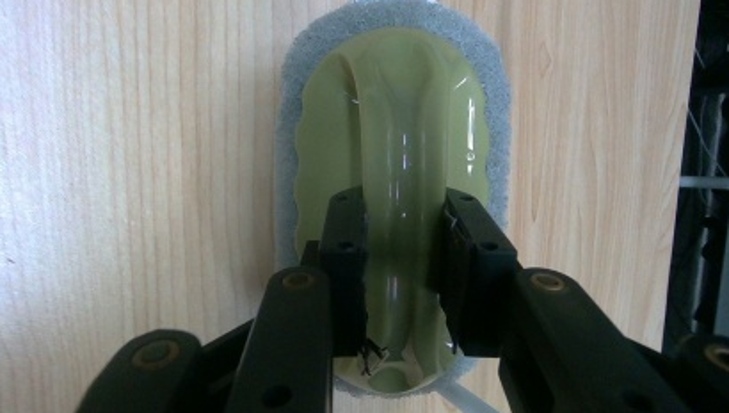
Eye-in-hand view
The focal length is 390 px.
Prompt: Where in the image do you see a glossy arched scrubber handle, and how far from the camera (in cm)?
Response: 404,170, 9.2 centimetres

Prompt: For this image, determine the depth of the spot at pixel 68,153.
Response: 13.3 centimetres

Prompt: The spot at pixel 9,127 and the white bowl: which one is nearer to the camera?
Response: This image doesn't seem to have a white bowl in it.

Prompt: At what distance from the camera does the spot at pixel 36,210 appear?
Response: 13.1 centimetres

